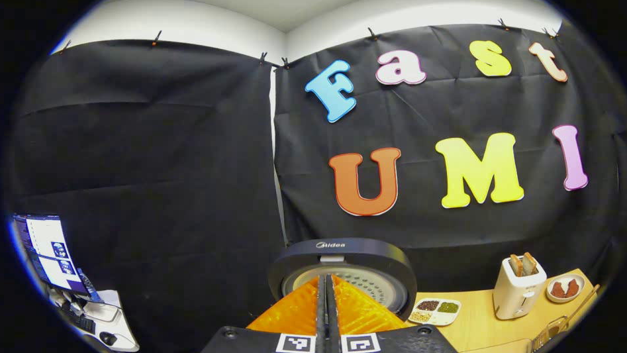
Q: depth of the spot at pixel (481,61)
I need it in cm. Use a full sentence.
A: The spot at pixel (481,61) has a depth from the camera of 55.1 cm.
Q: Please tell me whether the spot at pixel (222,210) or the spot at pixel (235,44) is farther from the camera. Use a full sentence.
A: In terms of distance to the camera, between the spot at pixel (222,210) and the spot at pixel (235,44) the larger belongs to the spot at pixel (235,44).
Q: Checking: how far is the spot at pixel (222,274) from my camera right now in cm? Use a full sentence.
A: The spot at pixel (222,274) sits 75.4 cm from the camera.
Q: What's farther from the viewpoint: the spot at pixel (386,85) or the spot at pixel (302,151)? Use a full sentence.
A: Measured from the camera, the farther of the spot at pixel (386,85) and the spot at pixel (302,151) is the spot at pixel (302,151).
Q: What's the spatial distance between the spot at pixel (235,44) and the spot at pixel (481,61) in cm? Reply in plain English.
A: Straight-line distance, the spot at pixel (235,44) to the spot at pixel (481,61): 151.3 cm.
Q: distance camera the spot at pixel (212,308)
I need it in cm. Use a full sentence.
A: The spot at pixel (212,308) lies at roughly 66.7 cm from the camera.
